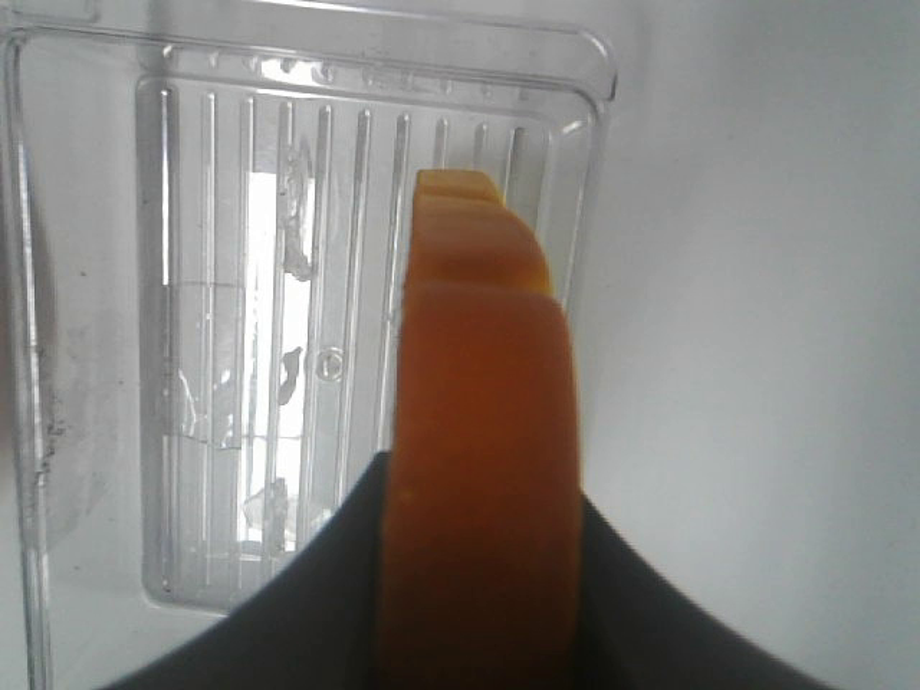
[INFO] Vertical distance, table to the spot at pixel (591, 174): 0.0 centimetres
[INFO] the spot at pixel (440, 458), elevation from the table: 13.6 centimetres
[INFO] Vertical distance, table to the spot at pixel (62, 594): 0.0 centimetres
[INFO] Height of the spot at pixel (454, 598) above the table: 14.1 centimetres
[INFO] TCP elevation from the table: 9.4 centimetres
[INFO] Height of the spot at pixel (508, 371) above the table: 13.0 centimetres
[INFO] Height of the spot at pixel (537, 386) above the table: 13.0 centimetres
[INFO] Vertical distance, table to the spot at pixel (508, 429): 13.3 centimetres
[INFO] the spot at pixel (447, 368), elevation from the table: 13.1 centimetres
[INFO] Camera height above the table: 20.1 centimetres
